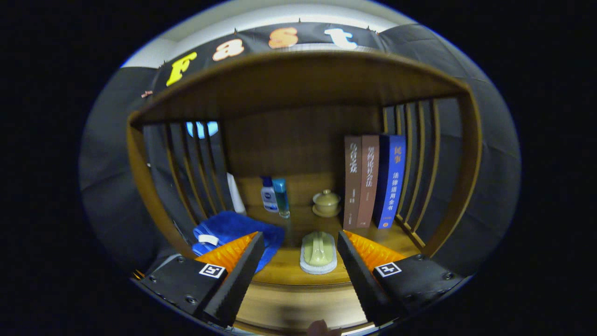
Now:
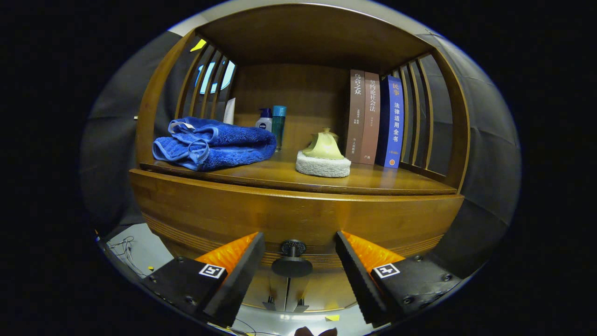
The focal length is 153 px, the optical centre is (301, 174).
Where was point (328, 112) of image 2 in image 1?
[327, 165]
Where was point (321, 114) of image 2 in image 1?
[320, 169]
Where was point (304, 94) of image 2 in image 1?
[300, 149]
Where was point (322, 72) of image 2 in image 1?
[313, 117]
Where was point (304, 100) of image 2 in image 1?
[301, 157]
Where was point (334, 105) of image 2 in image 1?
[332, 157]
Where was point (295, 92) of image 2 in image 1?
[289, 149]
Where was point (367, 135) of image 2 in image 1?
[363, 208]
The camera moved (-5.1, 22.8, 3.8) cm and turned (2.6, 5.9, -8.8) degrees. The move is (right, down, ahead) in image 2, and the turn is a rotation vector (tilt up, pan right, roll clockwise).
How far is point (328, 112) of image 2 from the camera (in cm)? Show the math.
Same point in image 1: (327, 165)
Lens distortion: too large to triangulate
Depth by eye ≈ 44.8 cm
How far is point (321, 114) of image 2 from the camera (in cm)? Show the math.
Same point in image 1: (320, 169)
Lens distortion: too large to triangulate
Depth by eye ≈ 45.1 cm
